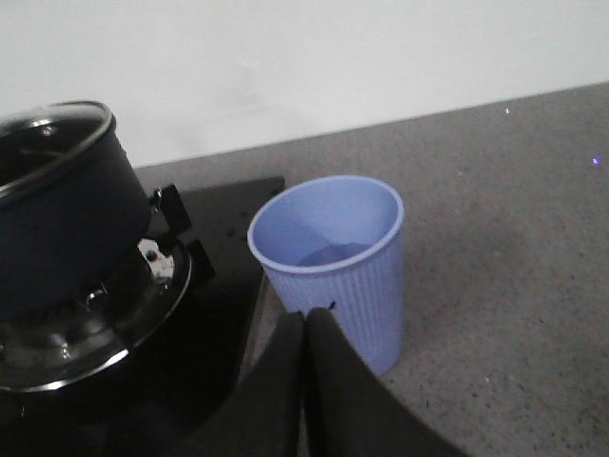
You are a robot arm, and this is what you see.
Input: Compare pixel column 552, row 93 with pixel column 423, row 383: which one is closer to the camera?
Output: Pixel column 423, row 383.
Input: camera to pixel column 277, row 97 longer than camera to pixel column 88, row 234? True or false?
Output: True.
Input: Pixel column 541, row 414 vs pixel column 193, row 317: is the first one nearer the camera? True or false?
Output: True.
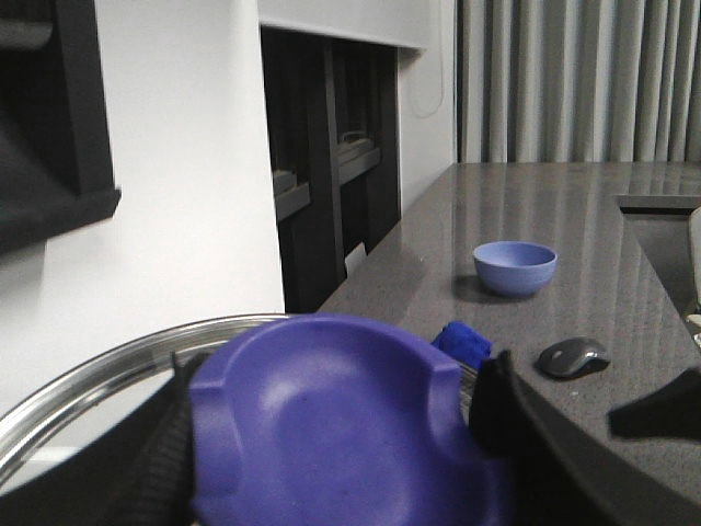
Input: camera to pixel column 627, row 100 longer than camera to pixel column 238, row 176? True or false?
Output: True.
Input: Pixel column 148, row 317 vs pixel column 537, row 21: is the first one nearer the camera? True or false?
Output: True.
